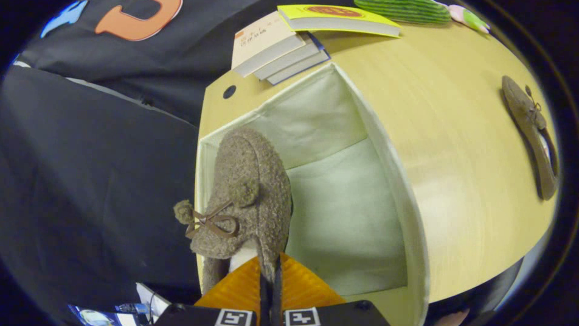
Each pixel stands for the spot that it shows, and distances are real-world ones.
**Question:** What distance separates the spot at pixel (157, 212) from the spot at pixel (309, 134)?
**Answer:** 0.748 m

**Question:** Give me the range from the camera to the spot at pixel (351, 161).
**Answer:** 0.304 m

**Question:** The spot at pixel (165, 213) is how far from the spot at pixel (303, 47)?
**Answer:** 0.835 m

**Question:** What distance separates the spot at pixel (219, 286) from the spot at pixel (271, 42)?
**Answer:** 0.440 m

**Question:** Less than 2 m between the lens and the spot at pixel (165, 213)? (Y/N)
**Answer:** Y

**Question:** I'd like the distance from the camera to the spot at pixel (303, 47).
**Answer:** 0.345 m

